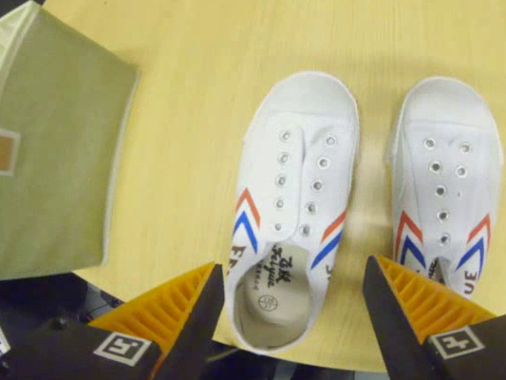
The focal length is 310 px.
how far is the white canvas sneaker located at (303, 133) from the pale green fabric storage box located at (42, 88) in real life
[a] 164 mm [b] 233 mm [c] 472 mm [d] 332 mm
b
Could you tell me the width of the white canvas sneaker located at (303, 133)?
[a] 272 mm [b] 512 mm [c] 144 mm [d] 76 mm
d
